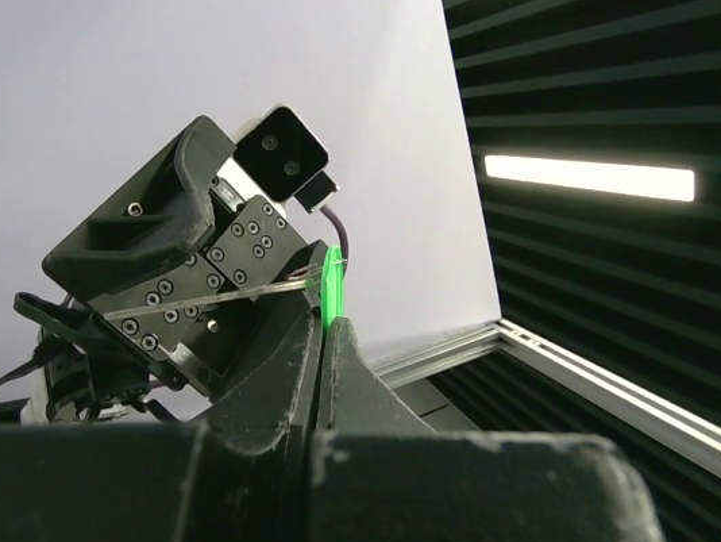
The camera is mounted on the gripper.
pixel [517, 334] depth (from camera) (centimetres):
76.4
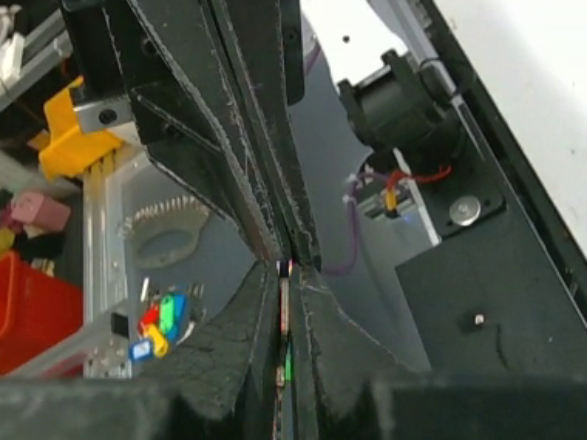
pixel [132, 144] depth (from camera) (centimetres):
95.9
